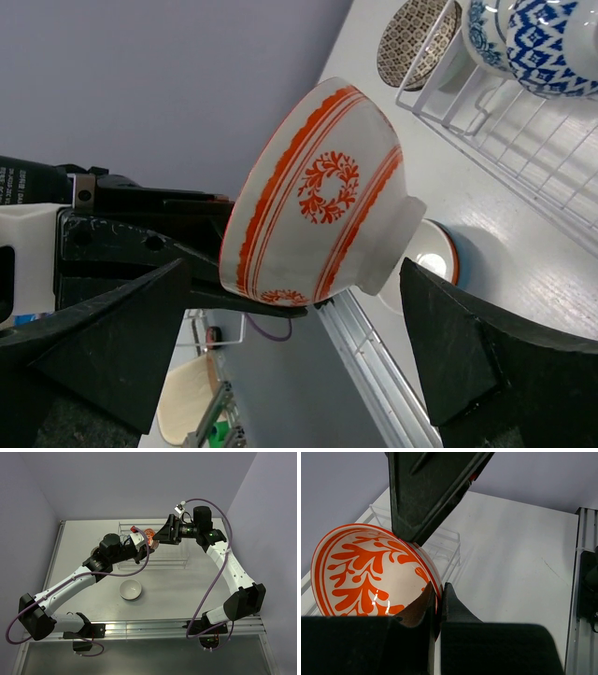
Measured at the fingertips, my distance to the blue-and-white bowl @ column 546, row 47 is 25.9 cm.
